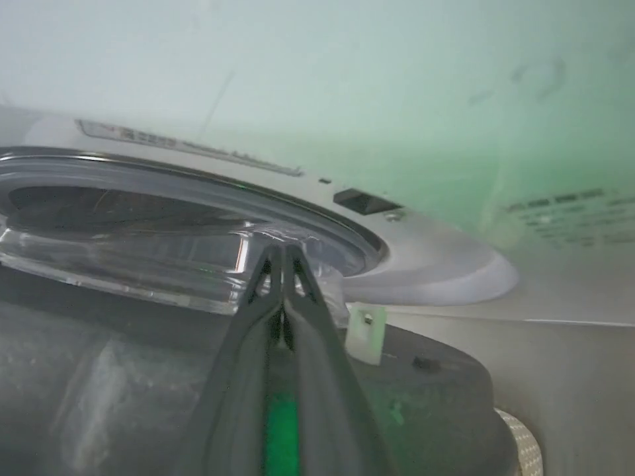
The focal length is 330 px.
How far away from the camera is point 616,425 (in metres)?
0.42

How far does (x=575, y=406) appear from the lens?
1.478ft

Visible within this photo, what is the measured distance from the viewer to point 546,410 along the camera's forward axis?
0.47 metres

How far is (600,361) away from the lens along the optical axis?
0.45m

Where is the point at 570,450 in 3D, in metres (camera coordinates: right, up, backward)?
(0.322, -0.272, -0.440)

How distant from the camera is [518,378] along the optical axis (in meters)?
0.50

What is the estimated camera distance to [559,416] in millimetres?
458

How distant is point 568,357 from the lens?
470 mm

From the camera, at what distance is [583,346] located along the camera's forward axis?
18.14 inches

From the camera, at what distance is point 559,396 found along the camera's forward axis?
46.4 centimetres
